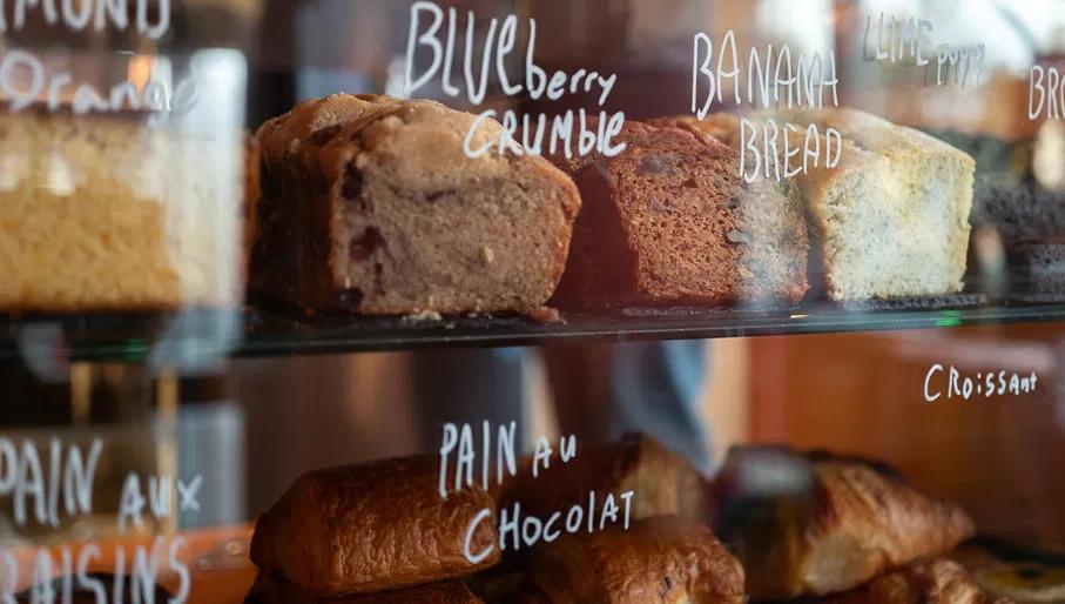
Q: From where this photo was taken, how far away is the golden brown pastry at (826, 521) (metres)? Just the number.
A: 0.815
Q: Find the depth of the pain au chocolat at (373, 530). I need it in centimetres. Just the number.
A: 70.1
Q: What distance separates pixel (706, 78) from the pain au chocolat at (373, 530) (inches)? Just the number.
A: 10.0
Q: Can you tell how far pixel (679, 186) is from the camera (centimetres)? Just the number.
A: 72.7
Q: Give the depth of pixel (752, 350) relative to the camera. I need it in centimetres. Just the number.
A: 91.8
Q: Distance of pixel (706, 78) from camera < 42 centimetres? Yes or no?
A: no
